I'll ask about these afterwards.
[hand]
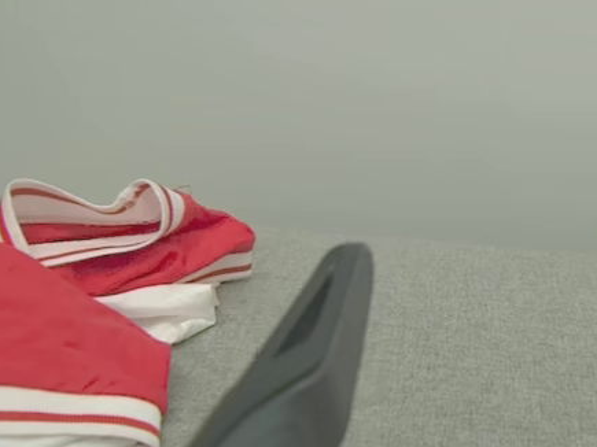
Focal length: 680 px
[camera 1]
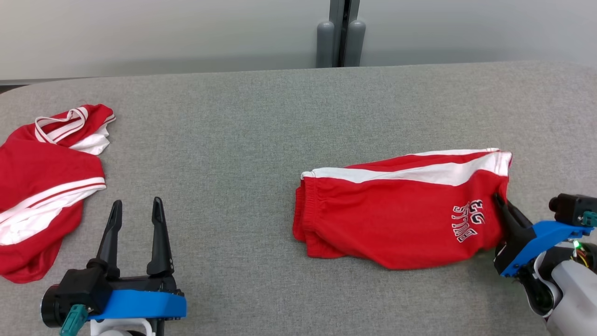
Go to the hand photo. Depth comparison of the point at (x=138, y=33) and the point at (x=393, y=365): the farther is the point at (x=138, y=33).
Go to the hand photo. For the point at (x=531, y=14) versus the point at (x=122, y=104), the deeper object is the point at (x=122, y=104).
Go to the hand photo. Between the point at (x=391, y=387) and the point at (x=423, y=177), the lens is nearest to the point at (x=391, y=387).
